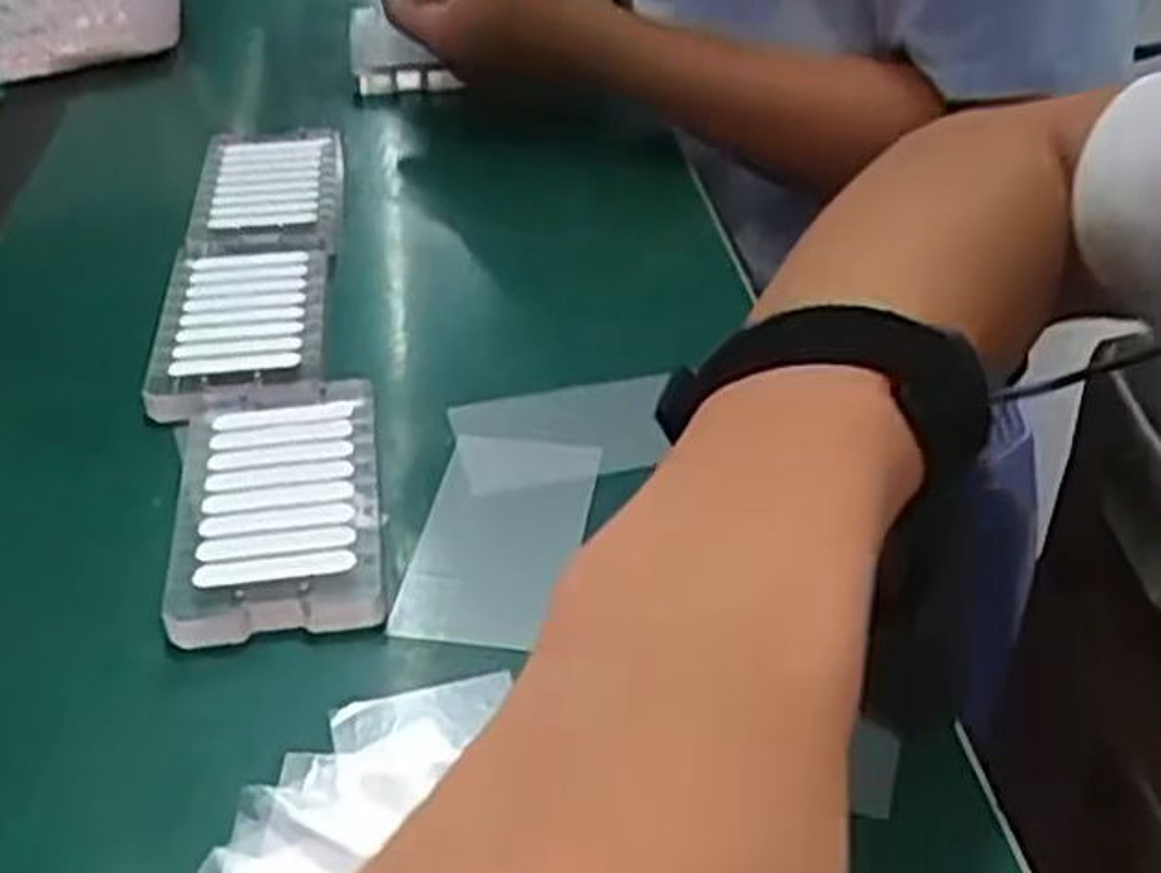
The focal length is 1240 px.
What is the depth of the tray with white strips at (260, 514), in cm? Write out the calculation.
Edges: (270, 386), (270, 633)
True size ≈ 8.7 cm
Apparent size = 633 − 386 = 247 px
Distance from the camera = focal length × true size / apparent size = 1240 × 8.7 / 247 = 43.7 cm
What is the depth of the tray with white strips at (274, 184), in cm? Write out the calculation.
Edges: (195, 192), (343, 192)
True size ≈ 7.5 cm
Apparent size = 343 − 195 = 148 px
Distance from the camera = focal length × true size / apparent size = 1240 × 7.5 / 148 = 62.8 cm
